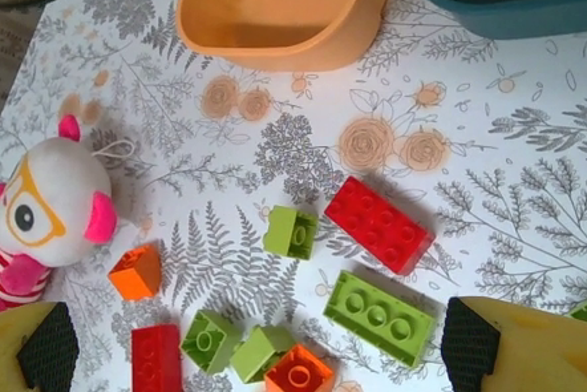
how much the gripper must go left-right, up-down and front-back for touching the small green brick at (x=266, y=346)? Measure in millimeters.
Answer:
Right by 8 millimeters, then down by 192 millimeters, then forward by 167 millimeters
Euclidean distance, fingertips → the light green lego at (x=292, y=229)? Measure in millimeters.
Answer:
253 millimeters
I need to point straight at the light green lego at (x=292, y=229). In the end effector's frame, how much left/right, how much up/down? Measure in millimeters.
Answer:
Right by 26 millimeters, then down by 135 millimeters
